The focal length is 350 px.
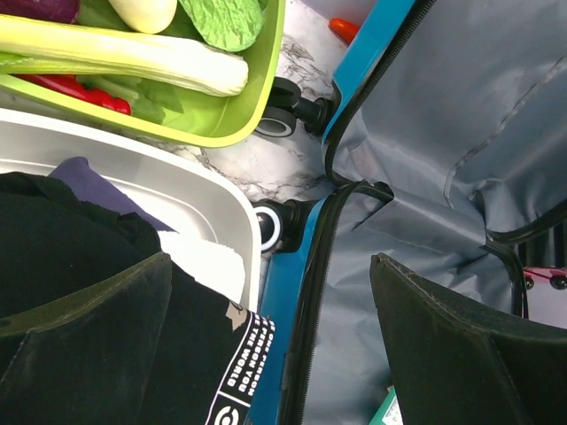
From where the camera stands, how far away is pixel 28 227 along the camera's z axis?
0.548ft

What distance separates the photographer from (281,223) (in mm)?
365

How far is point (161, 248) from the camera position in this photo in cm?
24.5

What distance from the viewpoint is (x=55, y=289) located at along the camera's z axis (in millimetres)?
170

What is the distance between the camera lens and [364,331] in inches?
18.34

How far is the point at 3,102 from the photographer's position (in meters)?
0.239

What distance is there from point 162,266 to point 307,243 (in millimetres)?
216

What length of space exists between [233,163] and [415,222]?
0.228 metres

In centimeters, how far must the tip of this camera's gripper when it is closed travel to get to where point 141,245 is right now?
9.6

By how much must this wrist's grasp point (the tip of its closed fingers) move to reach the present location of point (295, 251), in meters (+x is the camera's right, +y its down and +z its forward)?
(0.016, 0.016, 0.210)

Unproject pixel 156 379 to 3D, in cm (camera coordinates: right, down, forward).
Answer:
(-7.7, 9.7, 20.4)

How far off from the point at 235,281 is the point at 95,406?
0.611 feet

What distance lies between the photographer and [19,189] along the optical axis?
0.177 meters

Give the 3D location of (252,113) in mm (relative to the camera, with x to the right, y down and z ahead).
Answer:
(-32, -99, 332)

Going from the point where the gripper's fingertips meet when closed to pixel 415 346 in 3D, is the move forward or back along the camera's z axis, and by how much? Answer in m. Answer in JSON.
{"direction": "back", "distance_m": 0.051}

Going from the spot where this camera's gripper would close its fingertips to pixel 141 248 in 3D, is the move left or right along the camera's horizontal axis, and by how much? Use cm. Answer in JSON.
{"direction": "left", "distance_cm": 7.9}

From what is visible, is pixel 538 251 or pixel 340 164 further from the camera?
pixel 538 251

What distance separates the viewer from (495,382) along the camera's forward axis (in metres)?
0.061

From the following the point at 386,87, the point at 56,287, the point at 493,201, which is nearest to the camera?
the point at 56,287

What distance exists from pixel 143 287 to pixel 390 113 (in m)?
0.367

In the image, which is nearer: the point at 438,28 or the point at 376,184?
the point at 438,28

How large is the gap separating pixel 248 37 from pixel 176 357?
281 mm

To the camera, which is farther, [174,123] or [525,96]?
[525,96]

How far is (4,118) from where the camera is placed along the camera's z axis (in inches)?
8.80

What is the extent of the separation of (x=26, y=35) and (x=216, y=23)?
0.499 ft

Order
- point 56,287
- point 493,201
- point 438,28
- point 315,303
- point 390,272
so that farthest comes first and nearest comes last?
point 493,201
point 438,28
point 315,303
point 56,287
point 390,272

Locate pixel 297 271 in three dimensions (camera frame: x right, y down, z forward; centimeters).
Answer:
(1.1, 5.4, 34.3)
